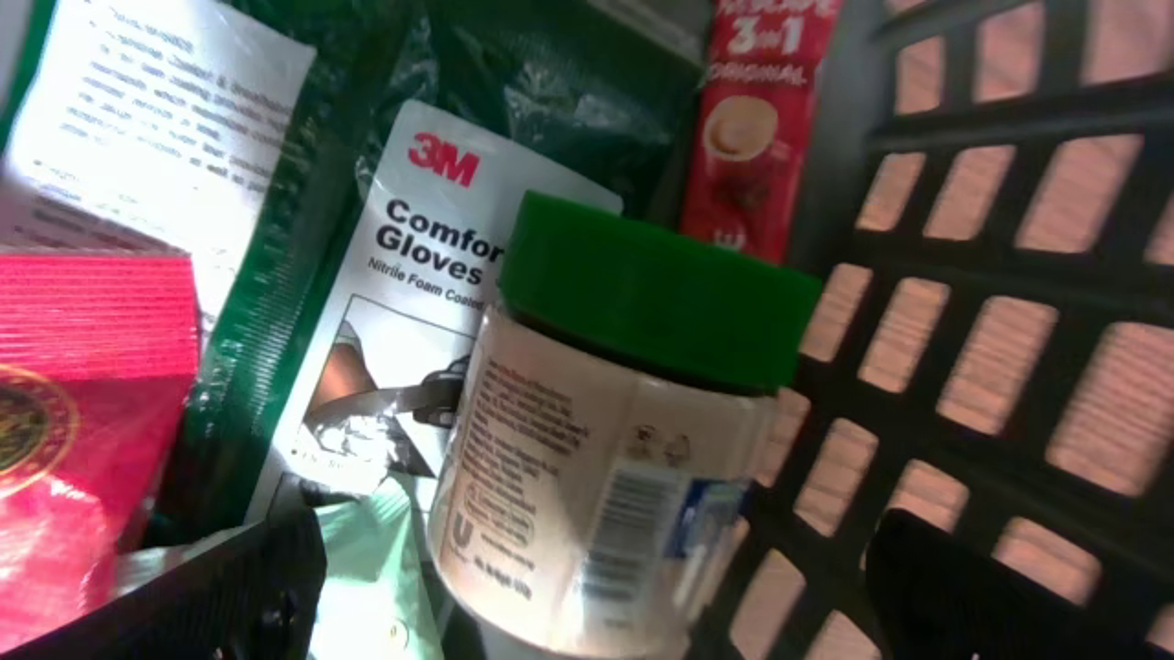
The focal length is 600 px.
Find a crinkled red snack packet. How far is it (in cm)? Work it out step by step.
Position in the image: (773, 33)
Edges: (701, 108), (810, 132)
Apparent size = √((810 - 701)² + (132 - 108)²) = 112 px
True size ≈ 2.9 cm
Distance from the camera = focal length × true size / apparent size = 600 × 2.9 / 112 = 15.5 cm
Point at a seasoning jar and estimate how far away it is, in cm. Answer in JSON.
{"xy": [637, 349], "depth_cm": 10.1}
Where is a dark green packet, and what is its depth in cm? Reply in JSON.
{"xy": [532, 66], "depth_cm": 14.4}
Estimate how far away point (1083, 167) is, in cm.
11.0
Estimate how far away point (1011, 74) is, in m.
0.126
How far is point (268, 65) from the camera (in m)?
0.129
